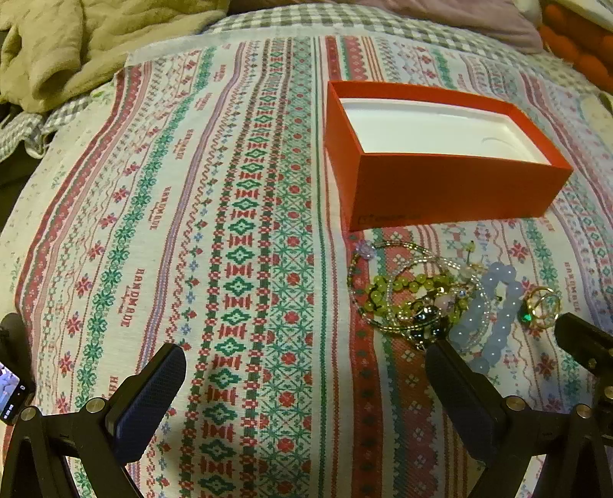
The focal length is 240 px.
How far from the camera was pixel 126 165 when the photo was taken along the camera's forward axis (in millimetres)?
248

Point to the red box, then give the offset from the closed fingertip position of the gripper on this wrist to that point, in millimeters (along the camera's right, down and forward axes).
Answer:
[443, 184], offset (93, -83, 32)

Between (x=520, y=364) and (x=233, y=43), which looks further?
(x=233, y=43)

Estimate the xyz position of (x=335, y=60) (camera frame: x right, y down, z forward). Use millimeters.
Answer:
(42, -274, 311)

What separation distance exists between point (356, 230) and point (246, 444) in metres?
0.16

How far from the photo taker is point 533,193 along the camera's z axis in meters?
0.17

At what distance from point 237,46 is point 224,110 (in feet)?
0.58

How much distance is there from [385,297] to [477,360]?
0.08m

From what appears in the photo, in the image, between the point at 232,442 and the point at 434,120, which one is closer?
the point at 232,442

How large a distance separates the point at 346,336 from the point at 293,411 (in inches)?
2.12

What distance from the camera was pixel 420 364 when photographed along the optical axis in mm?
144

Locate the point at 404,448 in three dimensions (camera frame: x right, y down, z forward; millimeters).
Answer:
(55, 108, 118)

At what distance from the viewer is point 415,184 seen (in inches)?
6.39

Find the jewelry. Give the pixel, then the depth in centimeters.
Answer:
(428,295), 16.4 centimeters

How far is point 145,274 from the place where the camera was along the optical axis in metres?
0.18

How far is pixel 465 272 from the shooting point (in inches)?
6.68

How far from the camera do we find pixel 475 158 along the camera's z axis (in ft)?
0.47

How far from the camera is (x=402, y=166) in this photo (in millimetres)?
151

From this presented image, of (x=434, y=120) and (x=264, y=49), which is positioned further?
(x=264, y=49)
